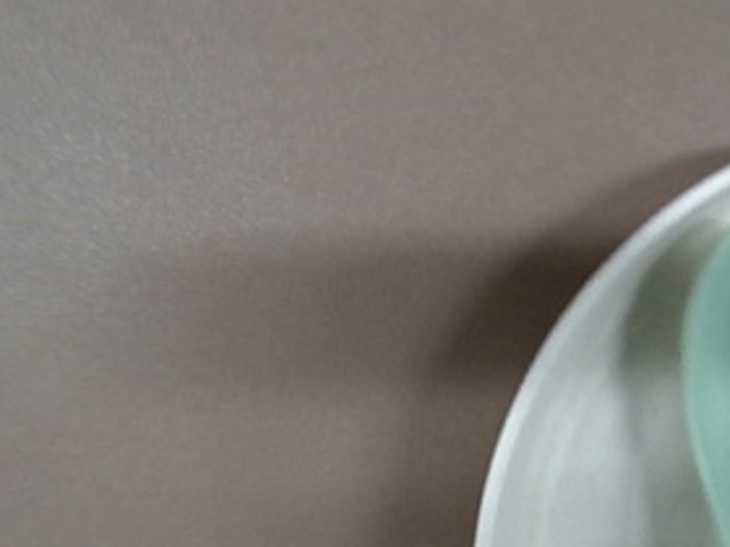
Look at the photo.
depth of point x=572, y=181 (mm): 222
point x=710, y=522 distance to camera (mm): 223
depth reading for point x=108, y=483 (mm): 220
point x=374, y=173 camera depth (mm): 220
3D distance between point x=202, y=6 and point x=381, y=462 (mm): 101
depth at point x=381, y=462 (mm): 221
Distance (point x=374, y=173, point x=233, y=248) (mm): 33
